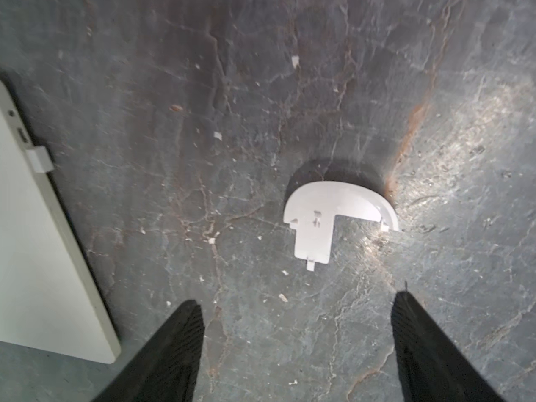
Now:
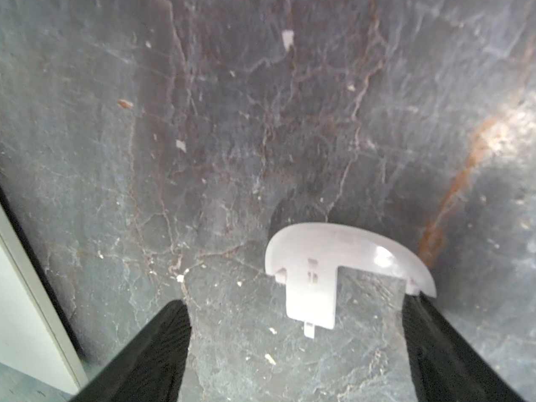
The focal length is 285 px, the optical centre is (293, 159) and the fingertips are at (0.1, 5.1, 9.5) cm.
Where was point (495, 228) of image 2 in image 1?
[428, 173]
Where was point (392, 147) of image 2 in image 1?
[363, 126]
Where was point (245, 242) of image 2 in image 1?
[264, 203]
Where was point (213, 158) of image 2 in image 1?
[242, 143]
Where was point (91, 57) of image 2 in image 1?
[151, 76]
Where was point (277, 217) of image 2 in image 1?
[288, 182]
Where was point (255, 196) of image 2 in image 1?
[272, 168]
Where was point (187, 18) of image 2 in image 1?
[227, 49]
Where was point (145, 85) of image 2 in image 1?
[193, 94]
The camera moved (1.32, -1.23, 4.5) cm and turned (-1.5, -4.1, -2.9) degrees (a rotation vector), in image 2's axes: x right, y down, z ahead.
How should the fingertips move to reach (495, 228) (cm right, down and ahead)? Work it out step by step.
In image 1: (428, 173)
Lens distortion: small
Corrected for the turn = (428, 173) rotated by (1.5, 4.1, 2.9) degrees = (453, 174)
Shift in y = 174 − 228 = -54 px
Pixels from centre = 174 − 159 = 15 px
Depth = (focal length × move down − pixels from centre × move ahead) / shift = (285 × (-1.23) − 15 × 4.5) / (-54) = (-350.55 − 67.5) / (-54) = -418.05 / (-54) = 7.7 cm
Right of the camera = (x − centre x) × depth / focal length = (495 − 293) × 7.7 / 285 = 5.5 cm
Down from the camera = (y − centre y) × depth / focal length = (228 − 159) × 7.7 / 285 = 1.9 cm
From the fingertips = (right, down, depth) − fingertips = (5.5, 1.9, 7.7) − (0.1, 5.1, 9.5) = (5.4, -3.2, -1.8) cm
Between the fingers? no
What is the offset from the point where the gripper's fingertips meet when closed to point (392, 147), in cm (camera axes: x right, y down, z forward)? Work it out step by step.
In image 1: (363, 126)
Lens distortion: small
Corrected for the turn = (363, 126) rotated by (1.5, 4.1, 2.9) degrees = (387, 122)
Shift in y = 122 − 147 = -25 px
Pixels from centre = 122 − 159 = -37 px
Depth = (focal length × move down − pixels from centre × move ahead) / shift = (285 × (-1.23) − (-37) × 4.5) / (-25) = (-350.55 − (-166.5)) / (-25) = -184.05 / (-25) = 7.4 cm
Right of the camera = (x − centre x) × depth / focal length = (392 − 293) × 7.4 / 285 = 2.6 cm
Down from the camera = (y − centre y) × depth / focal length = (147 − 159) × 7.4 / 285 = -0.3 cm
From the fingertips = (right, down, depth) − fingertips = (2.6, -0.3, 7.4) − (0.1, 5.1, 9.5) = (2.5, -5.4, -2.1) cm
Between the fingers? no
